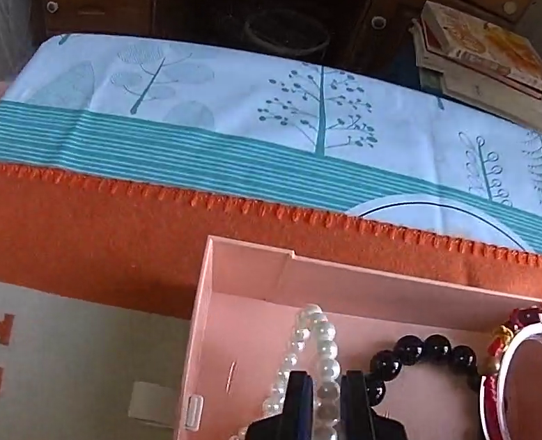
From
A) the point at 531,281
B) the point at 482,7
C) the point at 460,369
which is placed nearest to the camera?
the point at 460,369

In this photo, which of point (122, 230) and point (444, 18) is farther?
point (444, 18)

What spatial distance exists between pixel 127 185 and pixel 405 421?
0.198 meters

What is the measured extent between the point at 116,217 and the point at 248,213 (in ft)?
0.244

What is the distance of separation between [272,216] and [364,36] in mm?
851

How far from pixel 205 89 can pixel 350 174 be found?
0.122m

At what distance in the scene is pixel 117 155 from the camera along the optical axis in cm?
25.3

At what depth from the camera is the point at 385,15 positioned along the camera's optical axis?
34.58 inches

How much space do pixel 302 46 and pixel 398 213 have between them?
0.974m

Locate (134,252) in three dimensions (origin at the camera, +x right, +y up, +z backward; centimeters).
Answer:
(-7.2, -1.6, -21.8)

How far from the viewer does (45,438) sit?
15.8 centimetres

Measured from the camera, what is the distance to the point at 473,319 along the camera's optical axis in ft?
0.662

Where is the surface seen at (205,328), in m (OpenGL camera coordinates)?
(-0.032, -0.051, -0.197)

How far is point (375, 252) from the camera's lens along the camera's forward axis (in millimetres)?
239

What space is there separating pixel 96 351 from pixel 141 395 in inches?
1.87

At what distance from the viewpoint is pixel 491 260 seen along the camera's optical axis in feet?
0.813

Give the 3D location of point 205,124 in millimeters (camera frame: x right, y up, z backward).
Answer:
(-44, 64, -278)

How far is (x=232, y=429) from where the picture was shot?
0.171m

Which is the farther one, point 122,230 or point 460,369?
point 122,230

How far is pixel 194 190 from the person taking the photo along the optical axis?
0.801 feet

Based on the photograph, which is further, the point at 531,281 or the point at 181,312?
the point at 531,281

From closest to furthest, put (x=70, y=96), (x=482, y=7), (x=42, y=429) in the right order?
(x=42, y=429) < (x=70, y=96) < (x=482, y=7)

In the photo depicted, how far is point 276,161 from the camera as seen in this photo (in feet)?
0.881
